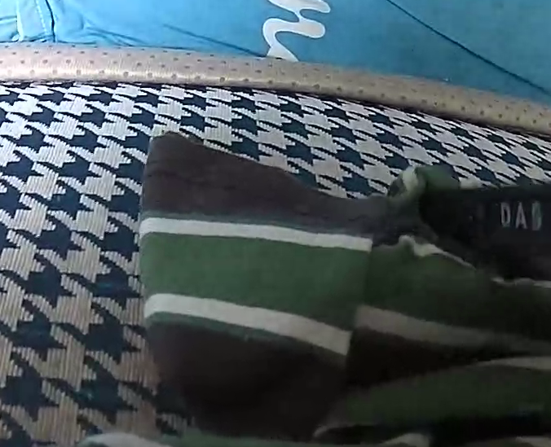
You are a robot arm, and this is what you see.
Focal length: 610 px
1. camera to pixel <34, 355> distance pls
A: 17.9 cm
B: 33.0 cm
A
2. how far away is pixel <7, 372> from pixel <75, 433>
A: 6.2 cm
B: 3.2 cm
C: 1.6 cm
B
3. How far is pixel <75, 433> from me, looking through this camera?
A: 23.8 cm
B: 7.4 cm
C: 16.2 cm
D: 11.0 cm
C
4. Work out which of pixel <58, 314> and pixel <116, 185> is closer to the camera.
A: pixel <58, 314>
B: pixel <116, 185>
A
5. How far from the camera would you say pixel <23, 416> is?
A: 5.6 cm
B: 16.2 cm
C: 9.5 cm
B
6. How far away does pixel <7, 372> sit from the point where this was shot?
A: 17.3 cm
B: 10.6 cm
A
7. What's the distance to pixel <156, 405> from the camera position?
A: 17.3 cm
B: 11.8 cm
A
